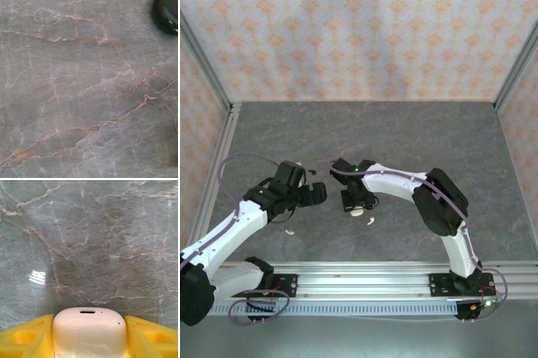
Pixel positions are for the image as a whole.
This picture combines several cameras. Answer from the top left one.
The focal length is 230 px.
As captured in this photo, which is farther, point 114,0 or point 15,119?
point 114,0

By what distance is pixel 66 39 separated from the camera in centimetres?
20.5

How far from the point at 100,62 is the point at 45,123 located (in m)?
0.073

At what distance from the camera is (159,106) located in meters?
0.224

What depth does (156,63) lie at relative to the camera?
0.229 metres

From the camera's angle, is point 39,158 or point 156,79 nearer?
point 39,158

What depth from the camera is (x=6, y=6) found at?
194 millimetres

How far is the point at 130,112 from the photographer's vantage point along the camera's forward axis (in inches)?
8.45

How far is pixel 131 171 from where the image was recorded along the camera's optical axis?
20.8cm

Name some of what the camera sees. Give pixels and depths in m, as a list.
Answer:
- round black case [177,8]: 0.219 m

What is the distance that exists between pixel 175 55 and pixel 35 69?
5.45 inches

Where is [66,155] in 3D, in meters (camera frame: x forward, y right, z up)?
(0.193, -0.019, -0.056)

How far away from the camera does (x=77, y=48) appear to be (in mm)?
207

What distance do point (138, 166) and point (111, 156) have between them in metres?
0.028

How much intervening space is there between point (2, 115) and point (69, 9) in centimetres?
10.8

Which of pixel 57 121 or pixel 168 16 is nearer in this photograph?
pixel 57 121

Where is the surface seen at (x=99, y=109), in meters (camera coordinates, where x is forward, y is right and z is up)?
(0.206, 0.009, -0.018)

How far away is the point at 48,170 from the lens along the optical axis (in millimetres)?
188
